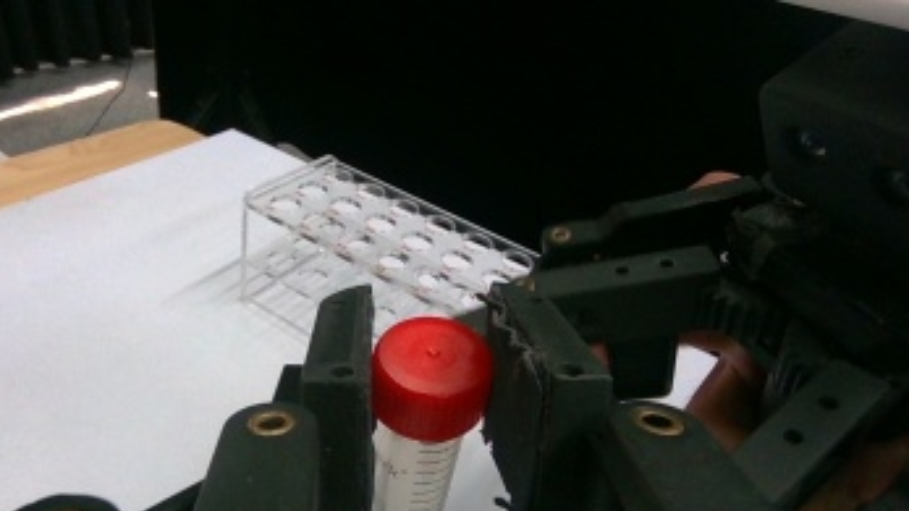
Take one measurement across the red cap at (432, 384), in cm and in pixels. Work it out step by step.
Real size ~ 1.9 cm
Opposite edges: (432, 318), (432, 441)
Size in the image = 441 - 318 = 123 px
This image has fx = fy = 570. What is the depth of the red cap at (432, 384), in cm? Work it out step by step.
Depth = focal length * real size / size in the image = 570 * 1.9 / 123 = 8.8 cm
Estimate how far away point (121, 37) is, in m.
2.214
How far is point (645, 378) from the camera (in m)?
0.156
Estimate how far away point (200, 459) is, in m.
0.261
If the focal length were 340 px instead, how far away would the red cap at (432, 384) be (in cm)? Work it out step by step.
Depth = focal length * real size / size in the image = 340 * 1.9 / 123 = 5.3 cm
